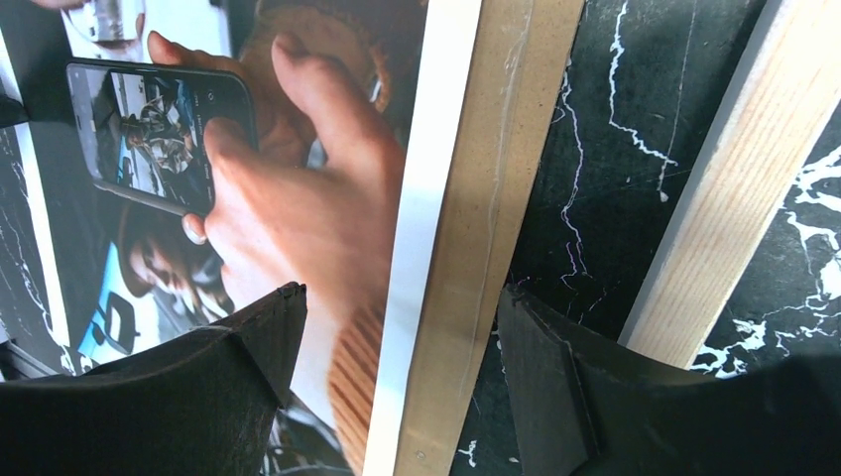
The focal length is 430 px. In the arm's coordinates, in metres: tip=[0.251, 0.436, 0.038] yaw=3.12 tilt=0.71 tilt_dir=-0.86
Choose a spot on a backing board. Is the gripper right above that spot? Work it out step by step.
Backing board: at (496, 178)
Spot straight below the gripper: (419, 277)
Offset right in the image: about 0.028 m
Offset up in the image: about 0.040 m
Image right, in the arm's axes = (cos(yaw), sin(yaw)) = (cos(3.12), sin(3.12)) = (-1.000, 0.022)
Image up, in the arm's axes = (-sin(yaw), cos(yaw)) = (-0.022, -1.000)
Move = offset right * image right + offset up * image up = 0.028 * (-1.000, 0.022) + 0.040 * (-0.022, -1.000) = (-0.029, -0.039) m
New position = tip + move = (0.251, 0.436) + (-0.029, -0.039) = (0.222, 0.397) m
Length of the move = sqrt((-0.029)^2 + (-0.039)^2) = 0.049 m
Lined up (within 0.02 m)? 0.049 >= 0.02, so no
